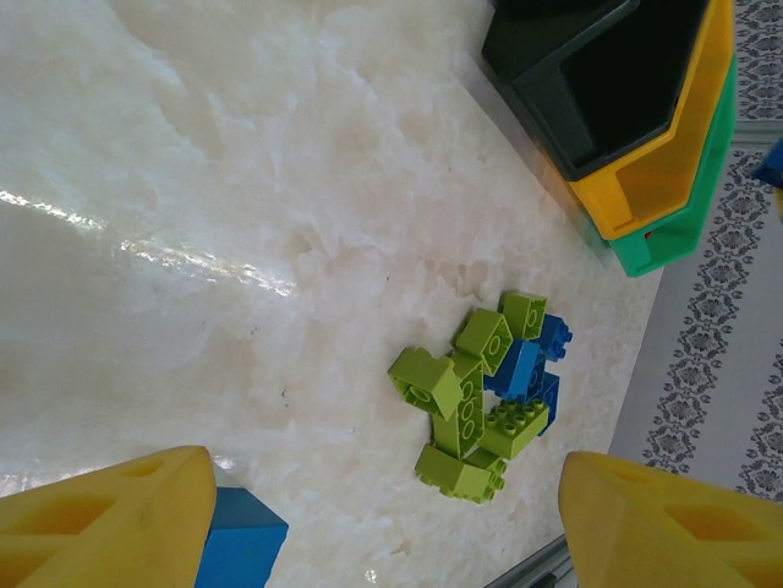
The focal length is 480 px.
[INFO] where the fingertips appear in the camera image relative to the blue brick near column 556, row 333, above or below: below
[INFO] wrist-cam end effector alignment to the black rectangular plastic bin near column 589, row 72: right: 14.2 centimeters / up: 6.7 centimeters
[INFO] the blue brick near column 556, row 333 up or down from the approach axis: down
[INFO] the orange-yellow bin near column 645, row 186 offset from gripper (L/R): right: 22.2 centimeters
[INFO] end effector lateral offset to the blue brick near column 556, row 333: right: 14.3 centimeters
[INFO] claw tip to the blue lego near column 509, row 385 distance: 25.1 centimeters
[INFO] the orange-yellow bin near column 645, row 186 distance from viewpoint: 41.1 centimeters
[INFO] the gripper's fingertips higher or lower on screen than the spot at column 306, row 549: higher
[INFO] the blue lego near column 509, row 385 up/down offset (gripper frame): down: 12.6 centimeters
